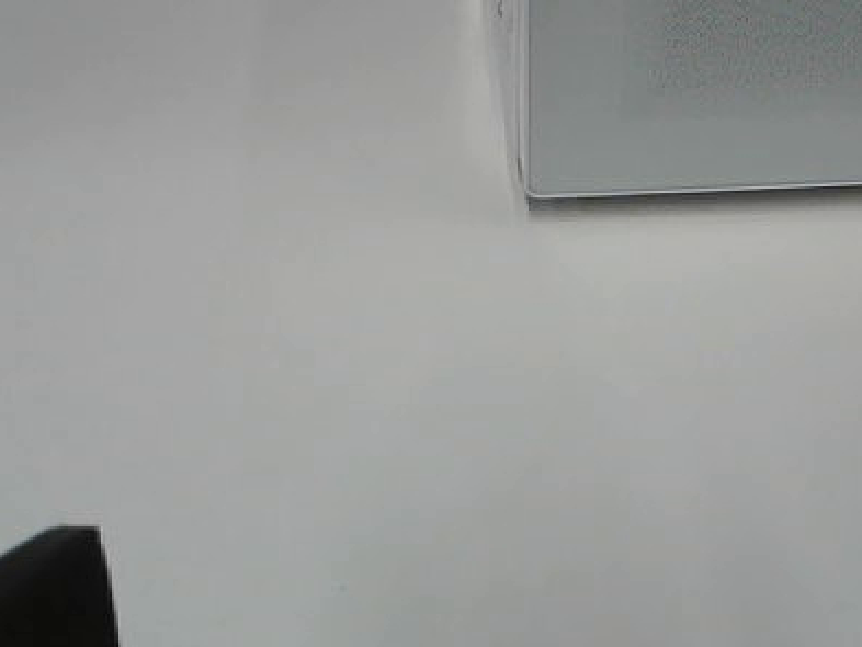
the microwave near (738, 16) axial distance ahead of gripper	34.2 cm.
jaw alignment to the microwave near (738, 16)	7.7 cm right, 3.3 cm up.
